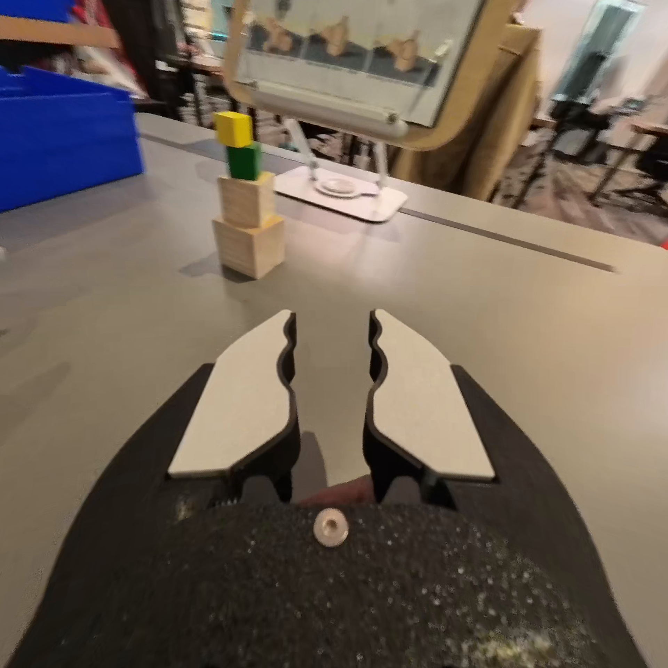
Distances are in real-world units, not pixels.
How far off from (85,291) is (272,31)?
1.287 feet

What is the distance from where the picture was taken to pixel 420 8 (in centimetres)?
30.8

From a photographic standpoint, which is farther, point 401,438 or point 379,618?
point 401,438

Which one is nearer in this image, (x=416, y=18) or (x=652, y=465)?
(x=652, y=465)

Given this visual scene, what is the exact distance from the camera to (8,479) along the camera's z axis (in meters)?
0.15

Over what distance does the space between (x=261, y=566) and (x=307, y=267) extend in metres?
0.30

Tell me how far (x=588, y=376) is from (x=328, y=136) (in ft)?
10.63

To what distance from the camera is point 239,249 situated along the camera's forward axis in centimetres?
28.0

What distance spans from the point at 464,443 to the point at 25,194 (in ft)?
1.70

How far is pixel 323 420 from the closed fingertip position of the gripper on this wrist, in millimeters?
86

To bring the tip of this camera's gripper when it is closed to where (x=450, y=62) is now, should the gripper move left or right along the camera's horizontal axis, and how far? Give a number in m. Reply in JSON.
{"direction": "right", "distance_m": 0.129}

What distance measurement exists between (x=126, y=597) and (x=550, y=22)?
6711mm

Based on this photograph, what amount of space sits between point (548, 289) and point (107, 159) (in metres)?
0.62

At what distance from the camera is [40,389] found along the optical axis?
184 millimetres

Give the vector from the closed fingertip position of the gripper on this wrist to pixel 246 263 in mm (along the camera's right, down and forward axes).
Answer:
(-90, -63, 146)

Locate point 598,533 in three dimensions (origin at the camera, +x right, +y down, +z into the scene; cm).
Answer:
(15.5, 11.7, 16.4)

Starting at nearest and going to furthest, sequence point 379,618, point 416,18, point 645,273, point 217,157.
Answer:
point 379,618, point 416,18, point 645,273, point 217,157

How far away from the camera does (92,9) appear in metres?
0.72

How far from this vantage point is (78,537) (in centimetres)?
5.1

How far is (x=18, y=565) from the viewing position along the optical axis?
4.97 inches

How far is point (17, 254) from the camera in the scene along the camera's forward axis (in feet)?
0.91

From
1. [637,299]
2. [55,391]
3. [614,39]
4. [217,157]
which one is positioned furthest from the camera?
[614,39]

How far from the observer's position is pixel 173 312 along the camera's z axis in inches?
9.76

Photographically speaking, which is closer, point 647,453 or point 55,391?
point 55,391

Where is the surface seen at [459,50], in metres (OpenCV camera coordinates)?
(0.137, -0.310, 0.306)

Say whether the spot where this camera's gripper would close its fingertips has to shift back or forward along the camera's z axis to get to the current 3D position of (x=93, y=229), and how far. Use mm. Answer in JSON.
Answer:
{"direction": "forward", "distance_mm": 182}

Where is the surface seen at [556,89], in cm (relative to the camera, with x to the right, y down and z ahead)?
(96.6, -106.3, 121.7)
